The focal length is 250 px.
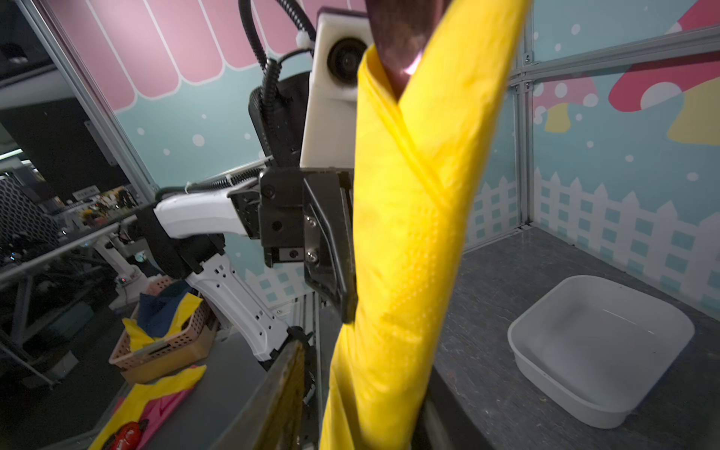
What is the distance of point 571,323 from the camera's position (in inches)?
19.28

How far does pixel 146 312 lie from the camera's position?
73.6 cm

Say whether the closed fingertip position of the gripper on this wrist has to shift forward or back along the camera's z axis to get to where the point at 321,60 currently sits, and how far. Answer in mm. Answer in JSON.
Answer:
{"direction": "forward", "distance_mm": 29}

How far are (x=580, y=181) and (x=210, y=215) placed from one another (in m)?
0.823

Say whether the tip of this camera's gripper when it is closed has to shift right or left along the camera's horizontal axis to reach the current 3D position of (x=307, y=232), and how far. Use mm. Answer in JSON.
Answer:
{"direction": "left", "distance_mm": 26}

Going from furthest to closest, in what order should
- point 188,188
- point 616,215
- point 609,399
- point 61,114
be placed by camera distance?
point 61,114
point 616,215
point 609,399
point 188,188

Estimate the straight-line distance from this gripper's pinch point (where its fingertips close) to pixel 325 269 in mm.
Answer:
55

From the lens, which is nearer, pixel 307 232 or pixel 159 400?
pixel 307 232

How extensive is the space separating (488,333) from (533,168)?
0.513 meters

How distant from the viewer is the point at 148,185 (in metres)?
0.630

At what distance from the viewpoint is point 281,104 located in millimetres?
204

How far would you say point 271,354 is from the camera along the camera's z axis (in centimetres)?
44.5

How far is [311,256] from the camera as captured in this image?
149 millimetres

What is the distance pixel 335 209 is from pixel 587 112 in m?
0.739

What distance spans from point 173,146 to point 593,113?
3.243 feet

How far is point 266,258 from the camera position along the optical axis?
0.174 meters

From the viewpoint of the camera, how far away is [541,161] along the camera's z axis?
734 mm

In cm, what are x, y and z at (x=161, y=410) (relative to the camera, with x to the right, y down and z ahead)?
(-43.8, 41.7, 57.4)

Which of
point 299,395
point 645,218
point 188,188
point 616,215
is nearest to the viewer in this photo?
point 299,395

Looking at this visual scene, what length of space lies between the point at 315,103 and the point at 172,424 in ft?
2.475

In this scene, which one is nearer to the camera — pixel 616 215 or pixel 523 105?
pixel 616 215

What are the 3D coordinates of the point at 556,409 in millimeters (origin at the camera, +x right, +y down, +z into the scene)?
(315, 283, 391)

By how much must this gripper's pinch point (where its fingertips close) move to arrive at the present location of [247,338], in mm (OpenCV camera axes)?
(-185, 151, 346)

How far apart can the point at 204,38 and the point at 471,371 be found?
86.1 centimetres

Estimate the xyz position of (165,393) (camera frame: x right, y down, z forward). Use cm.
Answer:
(-45.0, 40.1, 60.1)

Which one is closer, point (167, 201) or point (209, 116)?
point (167, 201)

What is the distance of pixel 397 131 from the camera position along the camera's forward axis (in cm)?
5.2
